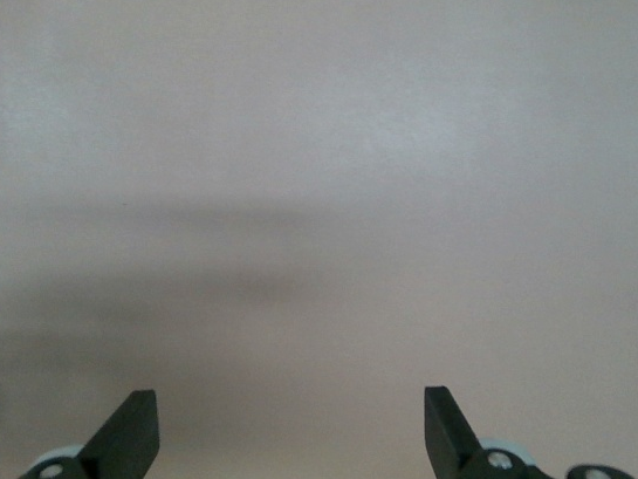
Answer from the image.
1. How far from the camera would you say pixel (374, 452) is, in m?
Somewhere near 0.64 m.
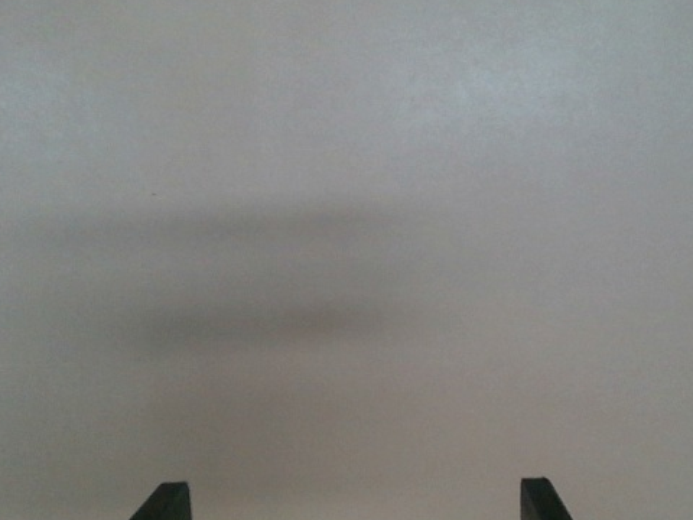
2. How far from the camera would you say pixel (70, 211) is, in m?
Somewhere near 0.60 m.
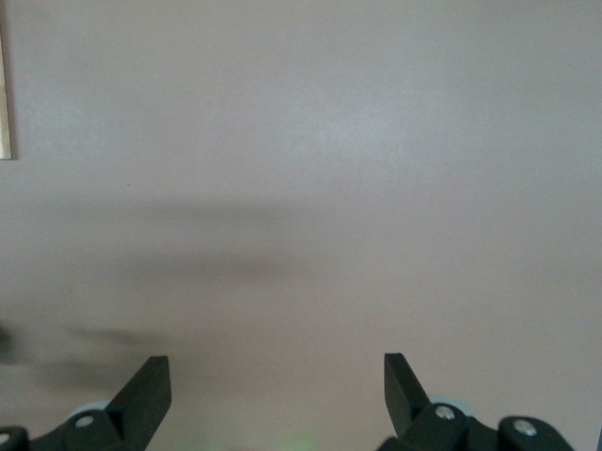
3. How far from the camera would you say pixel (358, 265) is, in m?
Somewhere near 0.62 m.
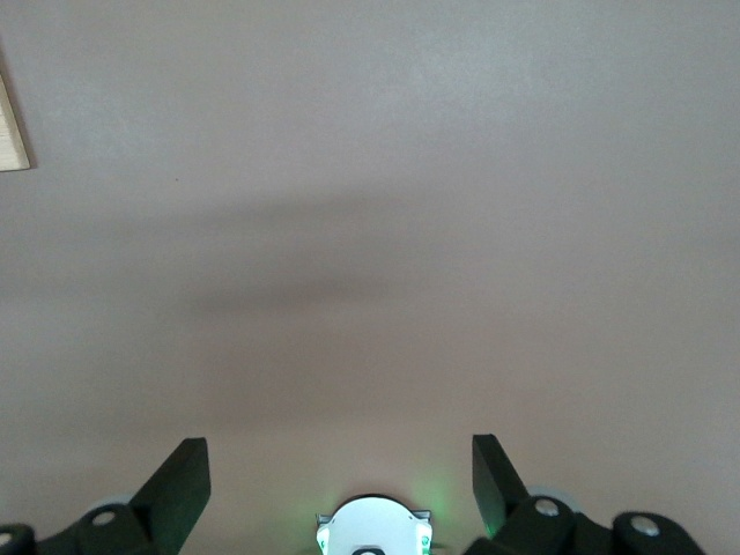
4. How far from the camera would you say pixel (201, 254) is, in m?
Somewhere near 0.60 m.
